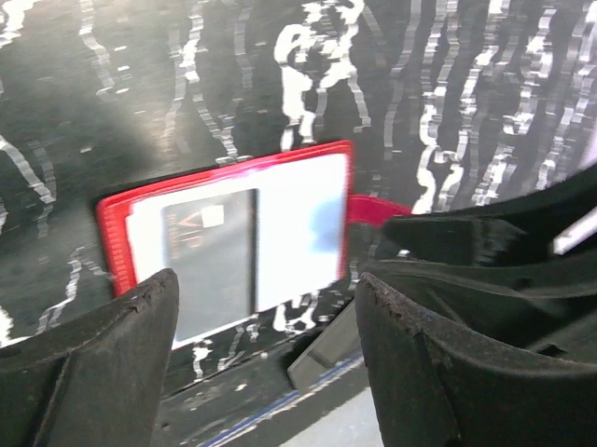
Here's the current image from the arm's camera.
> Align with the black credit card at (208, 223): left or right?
Left, judging by the image.
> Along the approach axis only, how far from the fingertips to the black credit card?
The black credit card: 2.1 inches.
